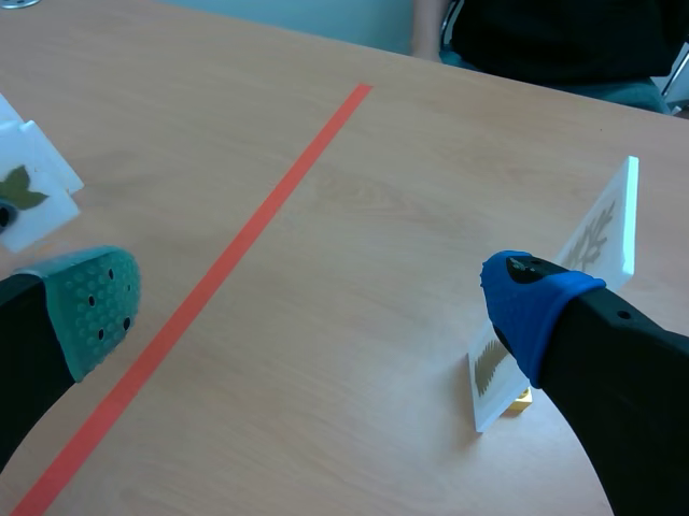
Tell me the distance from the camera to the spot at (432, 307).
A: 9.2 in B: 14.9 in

B

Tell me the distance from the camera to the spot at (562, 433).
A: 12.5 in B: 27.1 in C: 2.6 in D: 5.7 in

A

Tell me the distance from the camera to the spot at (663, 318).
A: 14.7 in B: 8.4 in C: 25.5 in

A

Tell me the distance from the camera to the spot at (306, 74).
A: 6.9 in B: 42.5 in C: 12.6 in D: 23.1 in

D

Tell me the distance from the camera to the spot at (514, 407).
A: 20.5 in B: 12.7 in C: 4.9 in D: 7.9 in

B

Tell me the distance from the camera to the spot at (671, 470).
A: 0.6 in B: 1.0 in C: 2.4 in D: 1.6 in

C

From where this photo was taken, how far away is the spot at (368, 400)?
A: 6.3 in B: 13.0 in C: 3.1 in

B

